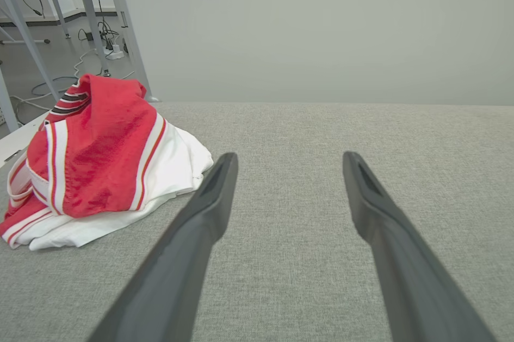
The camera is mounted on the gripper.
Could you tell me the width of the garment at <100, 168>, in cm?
Looks like 16.0 cm.
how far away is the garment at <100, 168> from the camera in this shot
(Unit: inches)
It's 8.9 in away.
